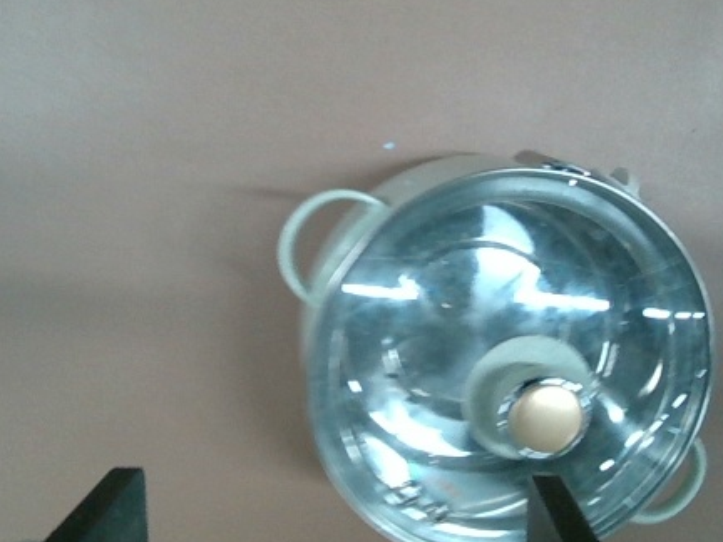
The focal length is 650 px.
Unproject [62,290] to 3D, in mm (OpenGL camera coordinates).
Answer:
(-219, -14, -480)

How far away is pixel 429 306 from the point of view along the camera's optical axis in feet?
1.484

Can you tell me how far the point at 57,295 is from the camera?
48.1cm

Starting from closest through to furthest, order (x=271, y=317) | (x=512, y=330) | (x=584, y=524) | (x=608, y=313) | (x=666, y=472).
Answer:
(x=584, y=524) < (x=666, y=472) < (x=608, y=313) < (x=512, y=330) < (x=271, y=317)

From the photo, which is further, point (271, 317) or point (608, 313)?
point (271, 317)

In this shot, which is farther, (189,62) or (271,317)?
(271,317)

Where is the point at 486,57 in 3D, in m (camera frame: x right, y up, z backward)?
(0.091, 0.155, -0.467)

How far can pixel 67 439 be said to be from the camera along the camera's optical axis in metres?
0.502

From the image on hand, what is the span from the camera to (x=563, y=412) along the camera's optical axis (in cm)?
31.4

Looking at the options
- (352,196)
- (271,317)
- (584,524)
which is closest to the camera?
(584,524)

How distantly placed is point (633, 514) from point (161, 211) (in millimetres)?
375

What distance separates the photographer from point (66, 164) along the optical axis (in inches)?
18.27

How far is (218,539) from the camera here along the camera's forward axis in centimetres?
52.5

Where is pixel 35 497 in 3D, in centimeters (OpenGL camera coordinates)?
(-25.3, -17.6, -50.9)

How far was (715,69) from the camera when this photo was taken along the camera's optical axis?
0.479 m

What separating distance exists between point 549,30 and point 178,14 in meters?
0.265

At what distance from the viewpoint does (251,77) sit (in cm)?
46.1

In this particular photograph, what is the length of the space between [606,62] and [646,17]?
4.4 centimetres

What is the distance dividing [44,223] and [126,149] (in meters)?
0.080

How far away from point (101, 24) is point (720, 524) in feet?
2.083

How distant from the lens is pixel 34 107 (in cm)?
45.6

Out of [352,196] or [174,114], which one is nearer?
[352,196]

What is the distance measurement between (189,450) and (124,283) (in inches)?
5.51
